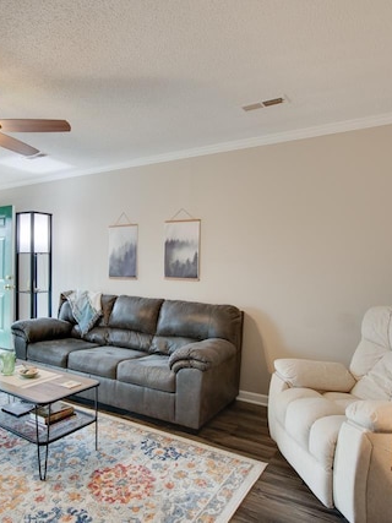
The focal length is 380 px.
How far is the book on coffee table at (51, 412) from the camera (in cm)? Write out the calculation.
Endpoints: (29, 421), (74, 407)
True span ~ 31.9 cm
Span in pixels = sqrt((74 - 29)**2 + (421 - 407)**2) = 47 px
Distance = focal length * true span / span in pixels = 380 * 31.9 / 47 = 257.9 cm
